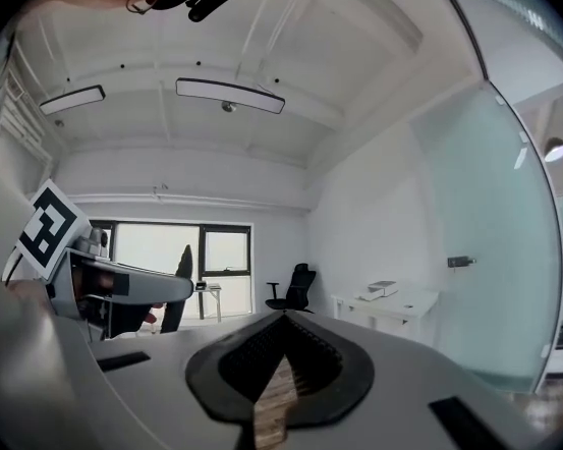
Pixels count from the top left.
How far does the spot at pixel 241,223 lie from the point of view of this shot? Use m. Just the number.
2.71

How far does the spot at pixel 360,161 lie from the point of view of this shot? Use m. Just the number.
1.80

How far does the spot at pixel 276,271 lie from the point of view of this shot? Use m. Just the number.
2.68

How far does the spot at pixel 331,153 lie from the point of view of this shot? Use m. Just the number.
2.51

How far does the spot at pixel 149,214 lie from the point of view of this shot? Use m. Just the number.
2.24

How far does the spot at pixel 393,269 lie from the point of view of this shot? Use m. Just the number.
1.33

